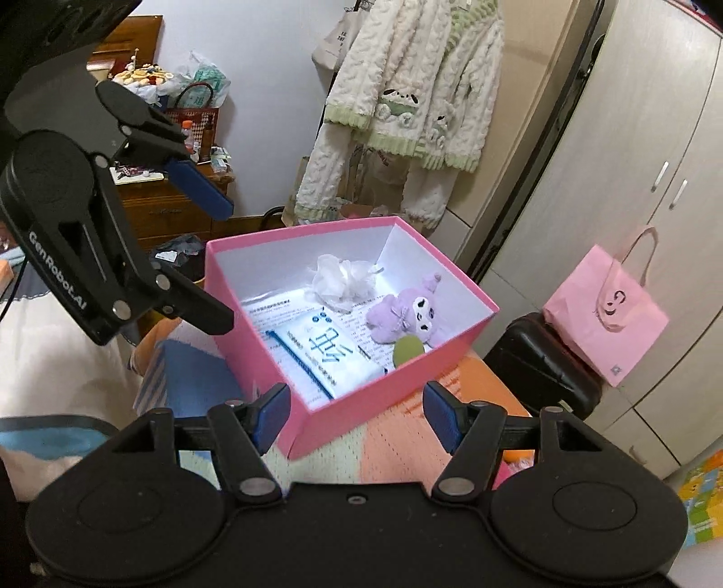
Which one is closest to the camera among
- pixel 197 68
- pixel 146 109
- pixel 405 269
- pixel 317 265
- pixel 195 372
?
pixel 146 109

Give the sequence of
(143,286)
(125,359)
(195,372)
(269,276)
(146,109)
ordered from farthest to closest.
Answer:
(125,359), (269,276), (195,372), (146,109), (143,286)

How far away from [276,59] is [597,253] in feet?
4.394

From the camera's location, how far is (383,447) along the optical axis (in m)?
0.332

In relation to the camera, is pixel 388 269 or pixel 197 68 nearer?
pixel 388 269

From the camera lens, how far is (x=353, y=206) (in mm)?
1263

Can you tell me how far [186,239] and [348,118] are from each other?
25.69 inches

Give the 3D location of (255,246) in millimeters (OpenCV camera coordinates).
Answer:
(-108, -73, 348)

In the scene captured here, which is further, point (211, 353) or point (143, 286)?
point (211, 353)

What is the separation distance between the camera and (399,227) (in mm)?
476

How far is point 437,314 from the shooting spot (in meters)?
0.452

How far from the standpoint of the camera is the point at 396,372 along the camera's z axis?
0.269 meters

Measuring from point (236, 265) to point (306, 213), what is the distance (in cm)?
73.0

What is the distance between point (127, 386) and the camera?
62.6 centimetres

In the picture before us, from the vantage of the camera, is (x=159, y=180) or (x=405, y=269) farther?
(x=159, y=180)

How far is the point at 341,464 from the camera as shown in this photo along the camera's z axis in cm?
30.4

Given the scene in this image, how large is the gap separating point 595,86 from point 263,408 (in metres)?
1.097

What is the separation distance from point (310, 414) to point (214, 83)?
122.5 centimetres

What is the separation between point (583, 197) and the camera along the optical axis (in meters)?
0.758

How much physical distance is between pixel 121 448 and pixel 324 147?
0.981 meters

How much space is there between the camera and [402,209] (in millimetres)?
1248

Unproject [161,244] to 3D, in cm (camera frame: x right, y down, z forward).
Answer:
(-65.5, -23.5, 98.5)

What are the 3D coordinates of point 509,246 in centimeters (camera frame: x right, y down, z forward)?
(48.9, -21.7, 98.5)
